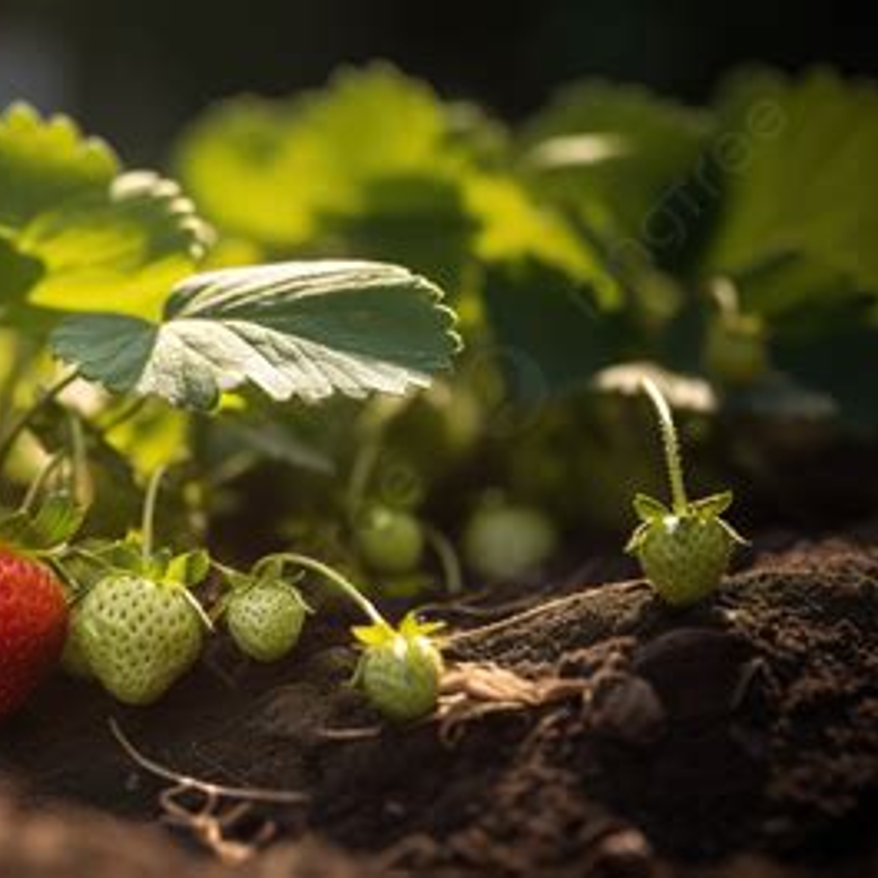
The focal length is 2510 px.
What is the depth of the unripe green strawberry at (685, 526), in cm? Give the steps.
Edge pixels: (643, 377), (694, 605)
Actual size ≈ 3.5 cm
Size in the image = √((694 - 643)² + (605 - 377)²) = 234 px
Depth = focal length · actual size / size in the image = 2510 · 3.5 / 234 = 37.5 cm
